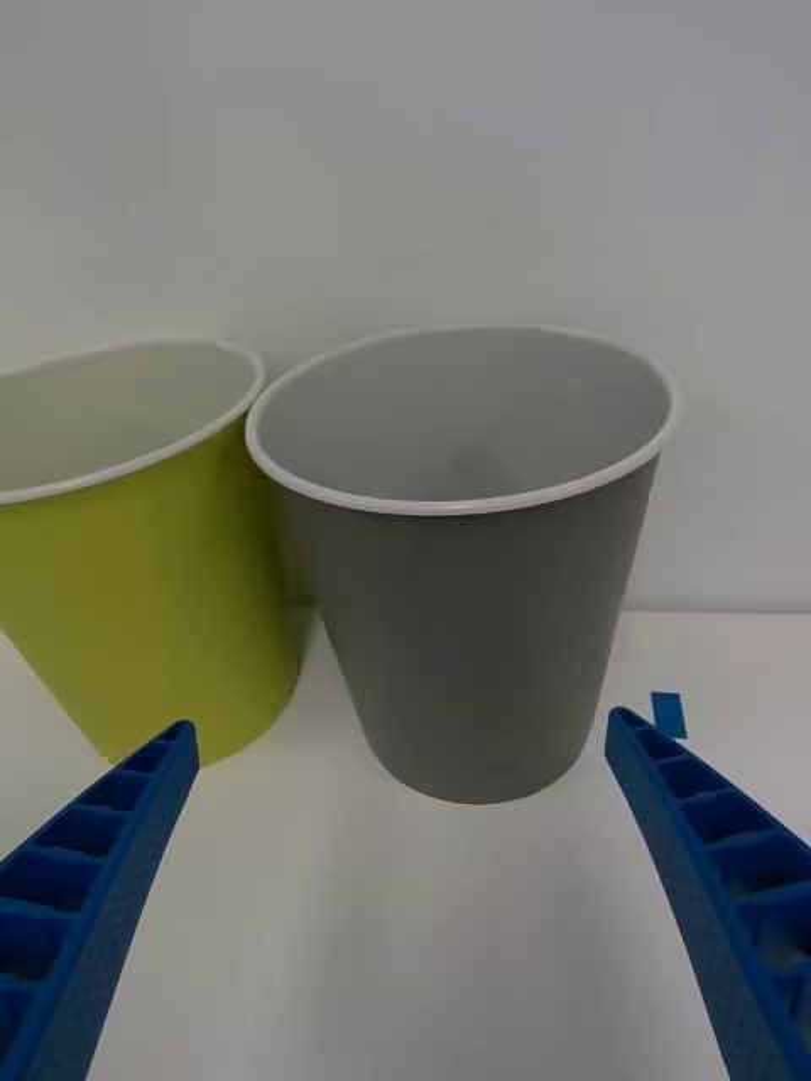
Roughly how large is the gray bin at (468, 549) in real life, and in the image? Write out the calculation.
True size ≈ 26.4 cm
Edge pixels: (371, 745), (487, 328)
Size in pixels = √((487 − 371)² + (745 − 328)²) = 433 px
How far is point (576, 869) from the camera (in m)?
0.358
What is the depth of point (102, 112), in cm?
36.9
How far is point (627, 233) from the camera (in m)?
0.367
